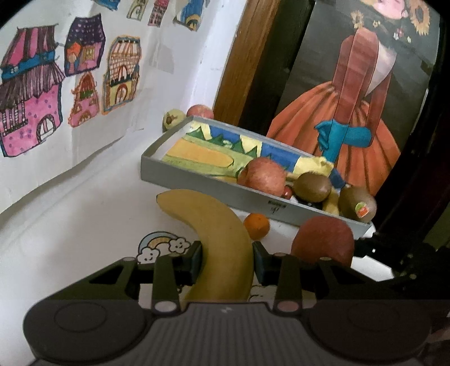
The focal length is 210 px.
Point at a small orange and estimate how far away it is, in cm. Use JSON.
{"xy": [256, 225], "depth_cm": 23.1}
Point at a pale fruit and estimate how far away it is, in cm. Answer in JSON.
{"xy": [173, 118], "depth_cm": 40.5}
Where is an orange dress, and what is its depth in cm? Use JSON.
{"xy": [302, 115], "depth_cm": 69.4}
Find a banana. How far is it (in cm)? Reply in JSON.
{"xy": [216, 239], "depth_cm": 14.2}
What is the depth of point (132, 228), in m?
0.197
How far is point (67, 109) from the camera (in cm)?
14.9
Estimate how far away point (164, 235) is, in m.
0.205
